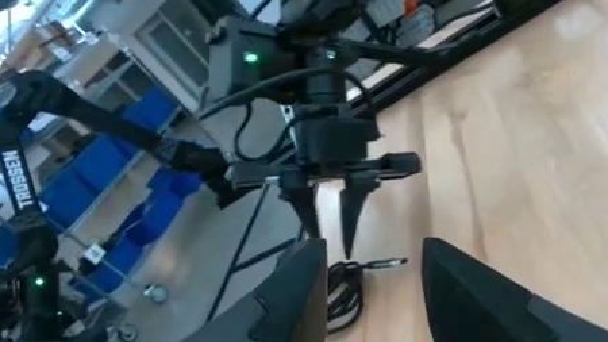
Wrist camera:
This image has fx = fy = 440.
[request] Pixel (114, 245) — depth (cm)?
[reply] Roughly 324.5 centimeters
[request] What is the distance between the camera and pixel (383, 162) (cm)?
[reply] Roughly 41.5 centimeters
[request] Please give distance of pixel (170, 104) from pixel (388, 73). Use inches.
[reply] Roughly 138.9 inches
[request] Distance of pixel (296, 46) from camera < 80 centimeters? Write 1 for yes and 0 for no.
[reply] 1
